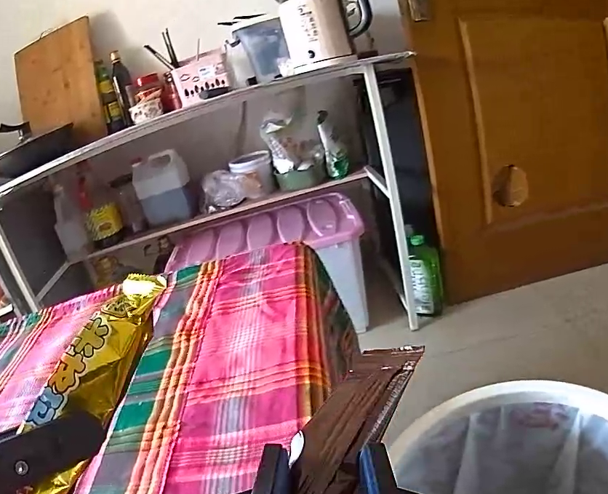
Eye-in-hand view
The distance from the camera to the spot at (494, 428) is 13 in.
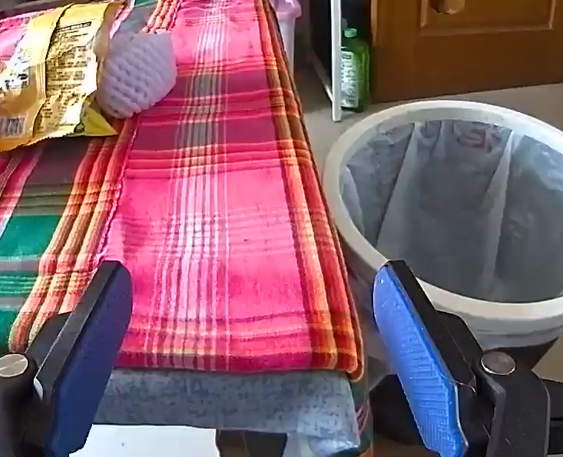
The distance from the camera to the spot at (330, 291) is 8 in.
